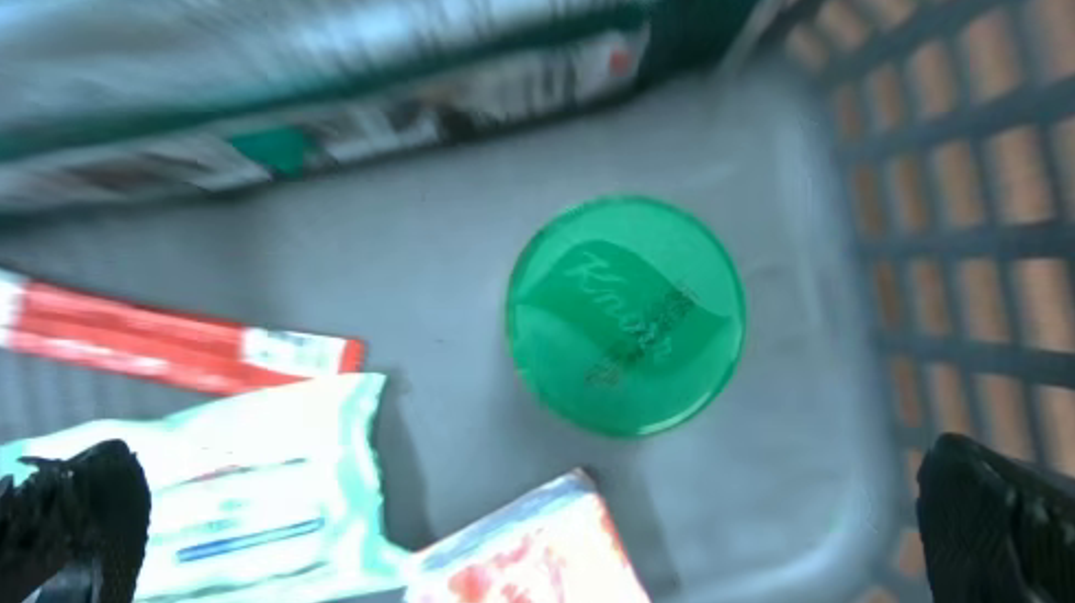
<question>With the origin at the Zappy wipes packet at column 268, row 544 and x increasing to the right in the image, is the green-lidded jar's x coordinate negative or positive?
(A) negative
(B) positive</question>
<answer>B</answer>
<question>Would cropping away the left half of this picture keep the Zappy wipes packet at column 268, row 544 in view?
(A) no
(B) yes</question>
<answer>A</answer>
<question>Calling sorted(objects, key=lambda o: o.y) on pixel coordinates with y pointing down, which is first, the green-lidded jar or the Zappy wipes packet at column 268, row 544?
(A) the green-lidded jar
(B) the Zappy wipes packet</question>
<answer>A</answer>
